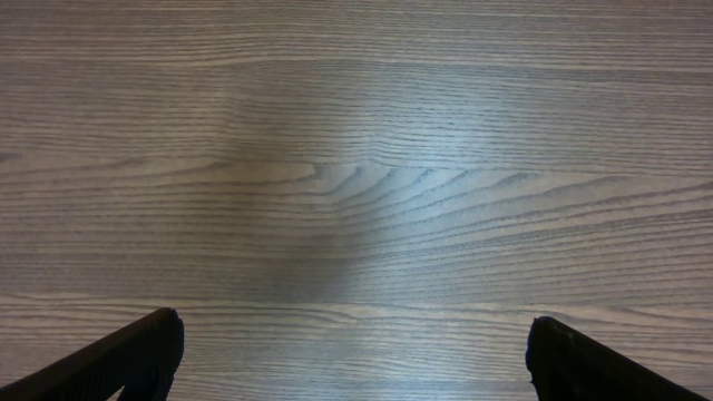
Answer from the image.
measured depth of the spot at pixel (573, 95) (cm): 31.6
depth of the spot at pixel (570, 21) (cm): 31.2
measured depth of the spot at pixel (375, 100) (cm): 31.2
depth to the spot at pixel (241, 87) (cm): 30.8
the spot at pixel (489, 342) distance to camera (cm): 32.9
